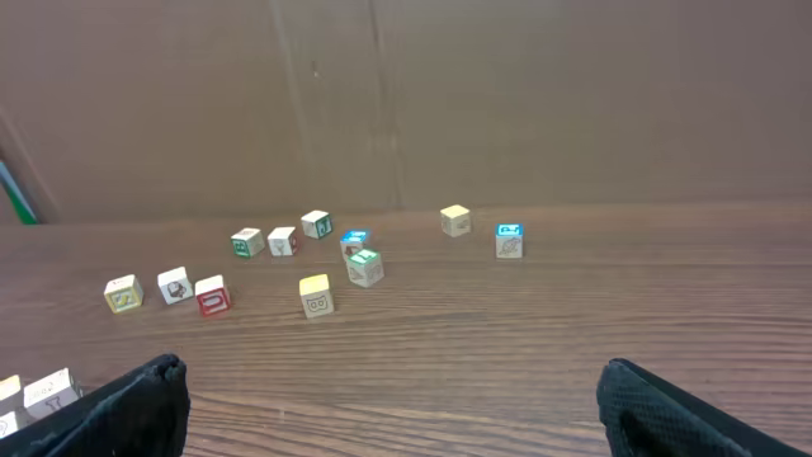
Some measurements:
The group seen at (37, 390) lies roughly 40.1 cm from the fingertips.
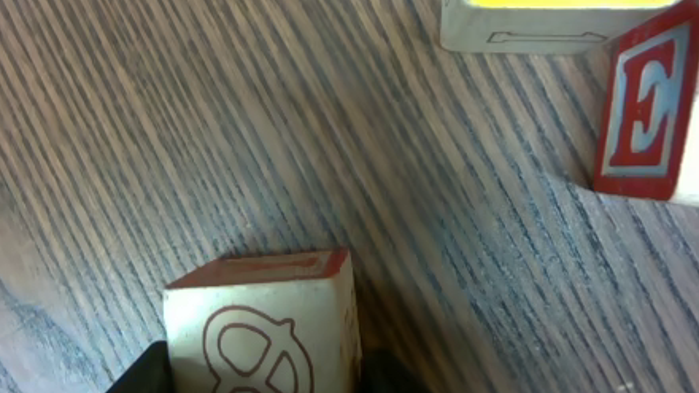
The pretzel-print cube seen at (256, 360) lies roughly 1.1 cm from the fingertips.
